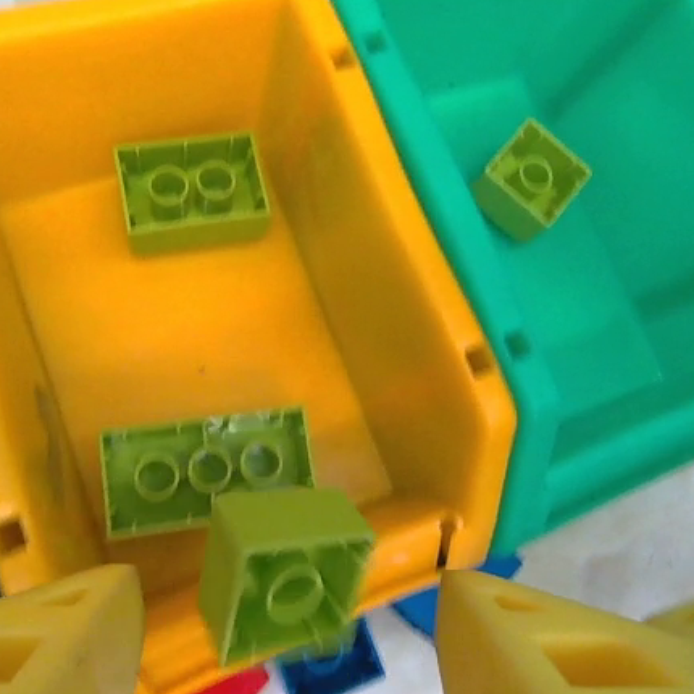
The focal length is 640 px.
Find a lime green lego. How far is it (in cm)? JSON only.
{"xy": [192, 192], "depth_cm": 21.9}
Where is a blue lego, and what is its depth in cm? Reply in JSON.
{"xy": [315, 681], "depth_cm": 19.9}
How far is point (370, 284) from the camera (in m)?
0.188
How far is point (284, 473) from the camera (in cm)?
19.8
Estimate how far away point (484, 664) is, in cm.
7.3
